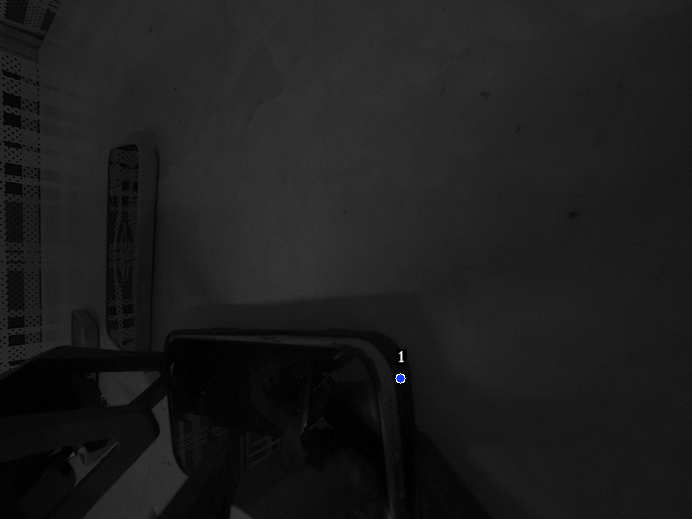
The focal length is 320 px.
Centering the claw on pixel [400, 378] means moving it 0.026 m to the right and 0.020 m up.
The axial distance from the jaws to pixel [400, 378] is 0.010 m.
